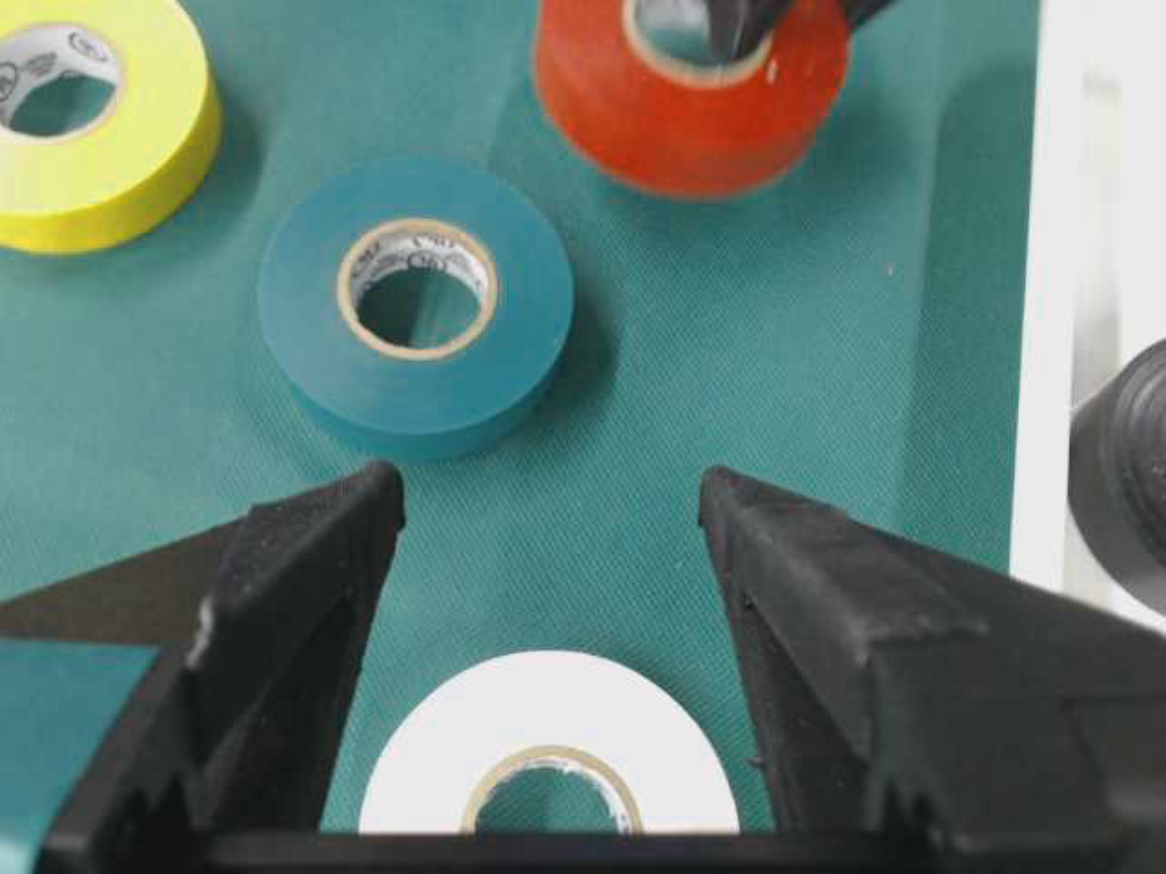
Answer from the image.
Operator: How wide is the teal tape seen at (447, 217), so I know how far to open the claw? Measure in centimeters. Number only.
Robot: 7.0
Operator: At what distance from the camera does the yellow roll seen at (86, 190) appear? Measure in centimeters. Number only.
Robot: 27.2
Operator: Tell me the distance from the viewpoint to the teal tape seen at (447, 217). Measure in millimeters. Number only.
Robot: 278
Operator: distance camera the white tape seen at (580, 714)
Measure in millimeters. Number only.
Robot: 240
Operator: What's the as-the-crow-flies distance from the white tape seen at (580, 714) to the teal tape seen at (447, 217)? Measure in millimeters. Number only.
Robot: 119
